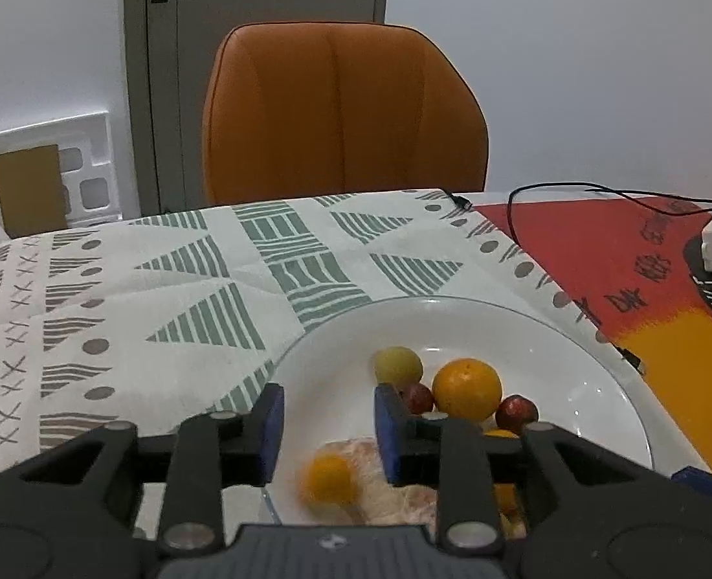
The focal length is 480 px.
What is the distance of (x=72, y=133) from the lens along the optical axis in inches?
50.90

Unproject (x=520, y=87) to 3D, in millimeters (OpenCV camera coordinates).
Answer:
(400, -481, 1037)

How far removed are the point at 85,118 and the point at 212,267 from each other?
130.3 centimetres

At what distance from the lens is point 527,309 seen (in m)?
0.35

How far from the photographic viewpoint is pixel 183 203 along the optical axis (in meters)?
1.61

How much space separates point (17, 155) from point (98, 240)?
1251 millimetres

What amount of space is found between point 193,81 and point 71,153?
0.47 metres

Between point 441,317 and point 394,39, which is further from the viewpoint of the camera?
point 394,39

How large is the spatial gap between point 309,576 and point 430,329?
0.798ft

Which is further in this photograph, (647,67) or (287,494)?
(647,67)

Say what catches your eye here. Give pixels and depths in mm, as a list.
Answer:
- white plate (582,360): 266 mm
- small orange (330,481): 203 mm
- orange chair (343,114): 715 mm

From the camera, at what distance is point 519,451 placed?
0.306ft

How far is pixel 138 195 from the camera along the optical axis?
1.53 m

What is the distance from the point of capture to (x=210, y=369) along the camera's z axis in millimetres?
278

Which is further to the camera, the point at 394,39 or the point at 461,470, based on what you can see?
the point at 394,39

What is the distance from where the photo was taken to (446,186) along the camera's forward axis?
77.3 cm

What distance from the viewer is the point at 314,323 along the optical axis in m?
0.32

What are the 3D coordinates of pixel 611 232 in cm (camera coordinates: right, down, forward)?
(30.1, -6.6, 50.7)
